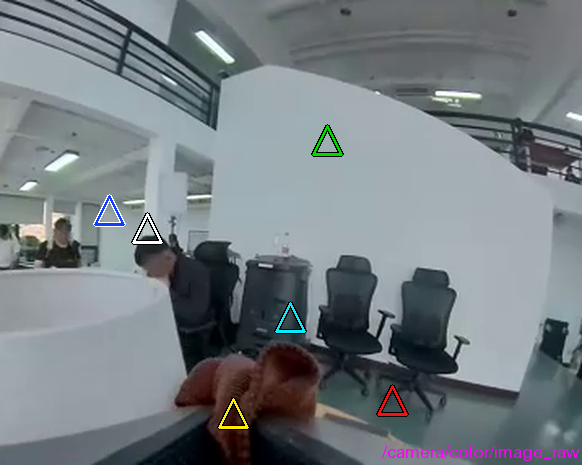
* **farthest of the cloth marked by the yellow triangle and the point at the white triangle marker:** The point at the white triangle marker
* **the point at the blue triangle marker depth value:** 4.10 meters
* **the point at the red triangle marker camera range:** 1.76 meters
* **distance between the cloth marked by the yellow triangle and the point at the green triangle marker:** 2.86 meters
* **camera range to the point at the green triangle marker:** 2.70 meters
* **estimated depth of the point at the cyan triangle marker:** 2.00 meters
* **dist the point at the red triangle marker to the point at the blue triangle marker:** 5.40 meters
